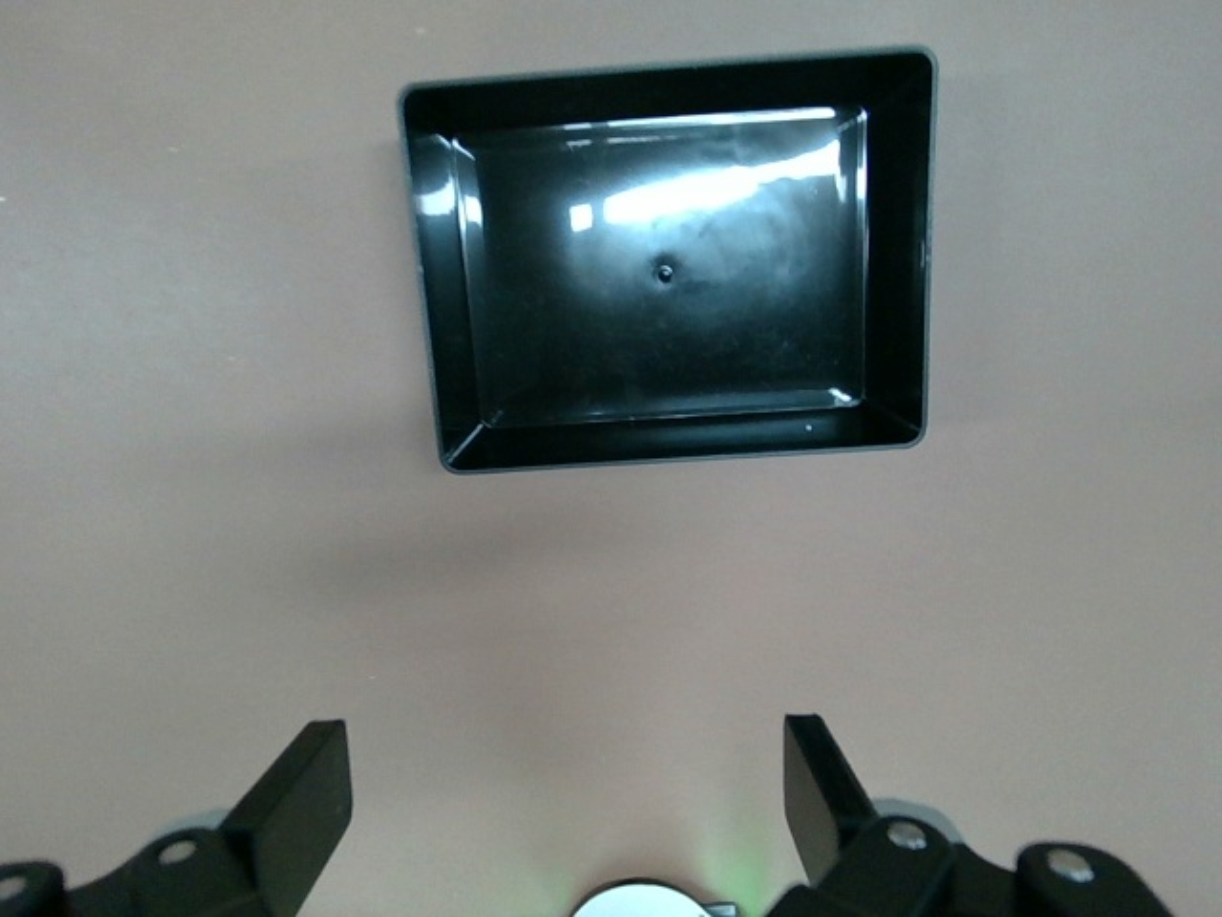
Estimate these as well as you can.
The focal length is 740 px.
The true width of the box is 33 centimeters.
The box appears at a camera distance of 51 centimeters.
